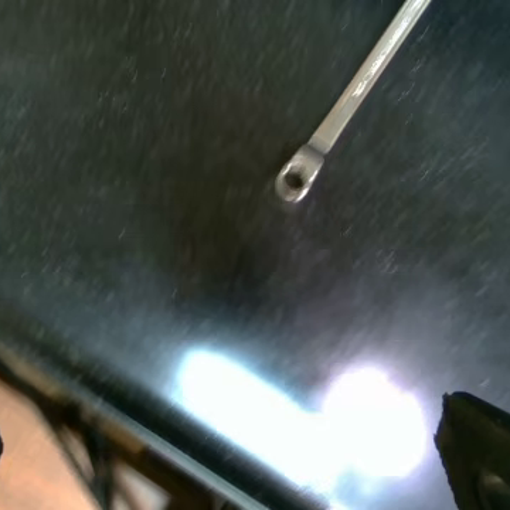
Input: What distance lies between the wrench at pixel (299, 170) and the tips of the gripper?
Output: 7.1 inches.
